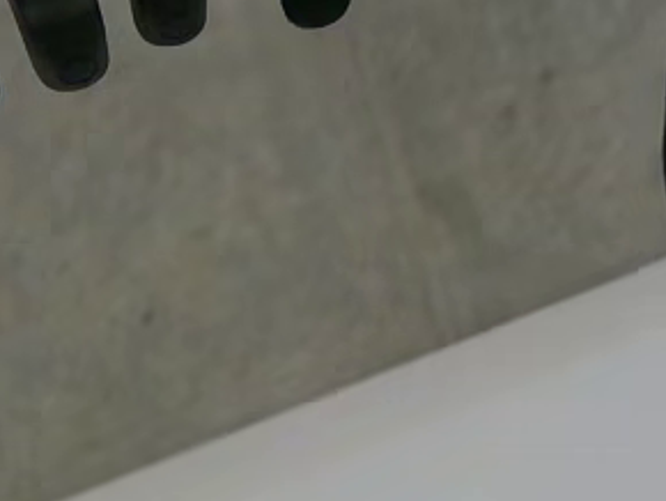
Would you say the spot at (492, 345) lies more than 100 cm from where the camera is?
no
